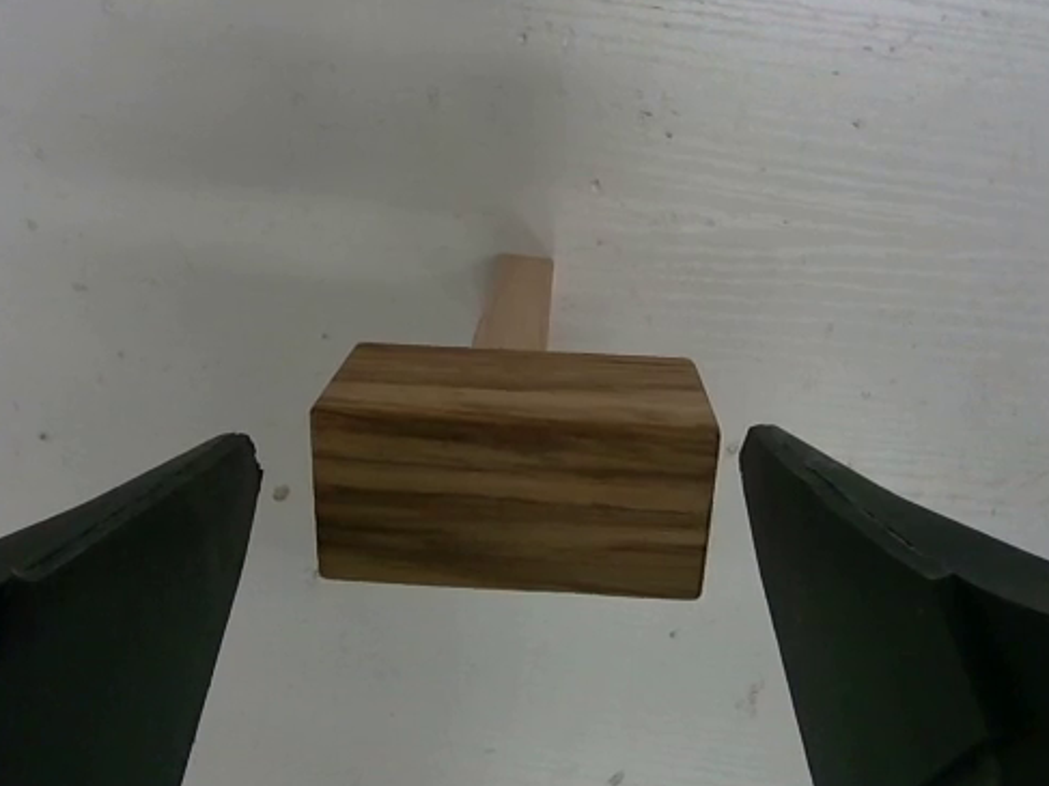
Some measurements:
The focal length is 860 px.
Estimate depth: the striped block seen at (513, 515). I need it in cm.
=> 12.7 centimetres
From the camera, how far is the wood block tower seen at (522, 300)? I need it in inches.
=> 7.9 inches
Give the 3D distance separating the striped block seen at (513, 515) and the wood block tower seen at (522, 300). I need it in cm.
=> 8.2 centimetres
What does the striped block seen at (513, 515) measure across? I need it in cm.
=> 3.8 centimetres
